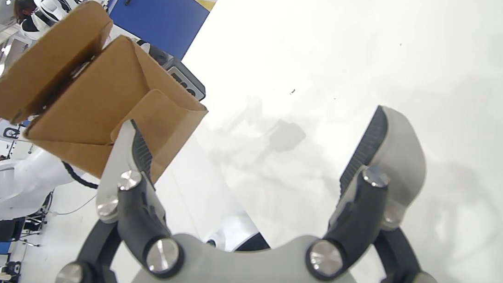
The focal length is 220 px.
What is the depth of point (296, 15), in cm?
45.0
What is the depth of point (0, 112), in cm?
9.8
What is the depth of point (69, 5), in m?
2.013
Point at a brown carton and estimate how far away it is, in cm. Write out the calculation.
Position in the image: (81, 111)
Edges: (53, 154), (149, 56)
Size in pixels = sqrt((149 - 53)^2 + (154 - 56)^2) = 137 px
Physical size ≈ 8.3 cm
Distance = focal length * physical size / size in pixels = 220 * 8.3 / 137 = 13.3 cm
